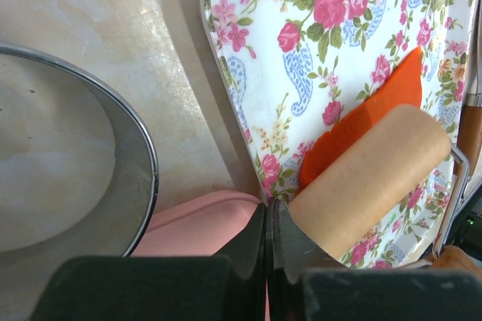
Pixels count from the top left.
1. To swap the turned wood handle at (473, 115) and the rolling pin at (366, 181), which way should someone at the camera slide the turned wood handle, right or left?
left
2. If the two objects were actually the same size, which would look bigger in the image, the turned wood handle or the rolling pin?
the rolling pin
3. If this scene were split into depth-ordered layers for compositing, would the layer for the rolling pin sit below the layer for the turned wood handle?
no
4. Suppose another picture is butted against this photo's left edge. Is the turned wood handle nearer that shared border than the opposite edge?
no
